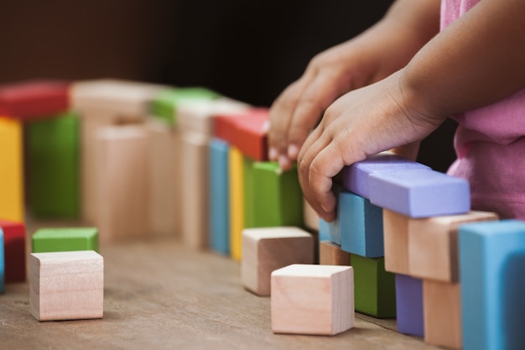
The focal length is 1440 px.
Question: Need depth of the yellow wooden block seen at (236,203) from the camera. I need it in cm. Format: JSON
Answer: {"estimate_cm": 73.1}

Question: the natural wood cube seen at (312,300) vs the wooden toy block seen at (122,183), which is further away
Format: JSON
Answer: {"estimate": "wooden toy block"}

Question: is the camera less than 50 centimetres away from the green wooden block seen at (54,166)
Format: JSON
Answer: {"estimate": false}

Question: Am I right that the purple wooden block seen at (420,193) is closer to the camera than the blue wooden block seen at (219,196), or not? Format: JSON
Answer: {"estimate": true}

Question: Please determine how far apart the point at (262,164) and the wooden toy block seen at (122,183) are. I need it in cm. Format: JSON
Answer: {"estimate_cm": 12.8}

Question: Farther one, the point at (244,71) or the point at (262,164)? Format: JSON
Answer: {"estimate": "point at (244,71)"}

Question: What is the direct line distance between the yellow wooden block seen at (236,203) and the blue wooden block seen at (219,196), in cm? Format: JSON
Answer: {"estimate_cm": 2.0}

